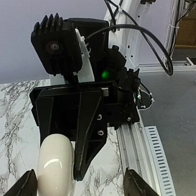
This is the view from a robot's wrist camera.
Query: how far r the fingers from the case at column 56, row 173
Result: Close to 0.6 inches.
